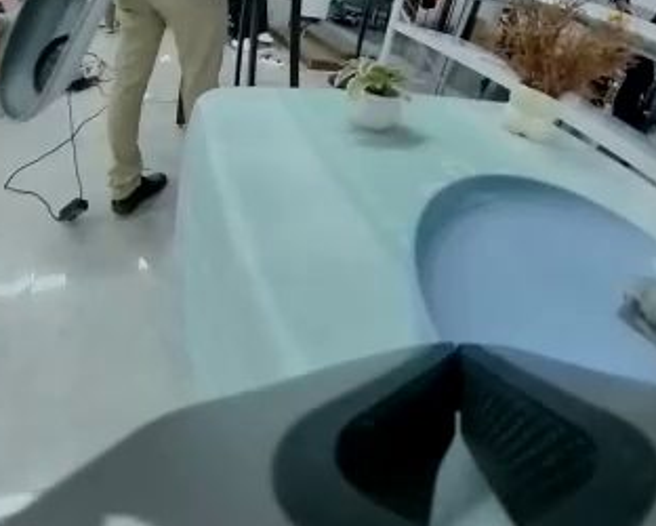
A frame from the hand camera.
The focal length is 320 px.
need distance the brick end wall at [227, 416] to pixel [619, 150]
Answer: This photo doesn't show any brick end wall.
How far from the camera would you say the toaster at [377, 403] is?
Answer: I can't find the toaster in this picture.
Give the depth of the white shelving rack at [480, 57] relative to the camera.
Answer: About 125.7cm from the camera.
